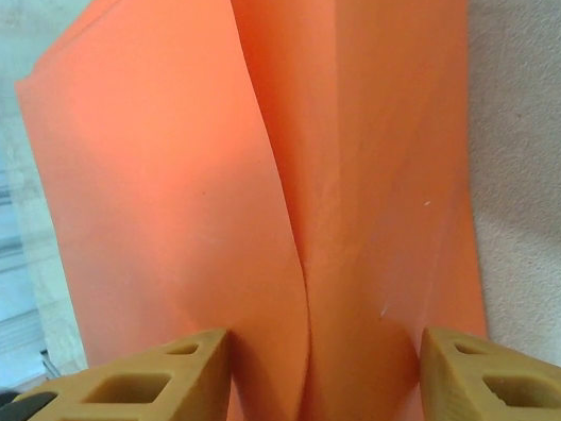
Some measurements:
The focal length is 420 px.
In a straight line, how far is the orange paper at column 339, row 156 from the fingertips?
[A] 2.7 cm [B] 4.3 cm
B

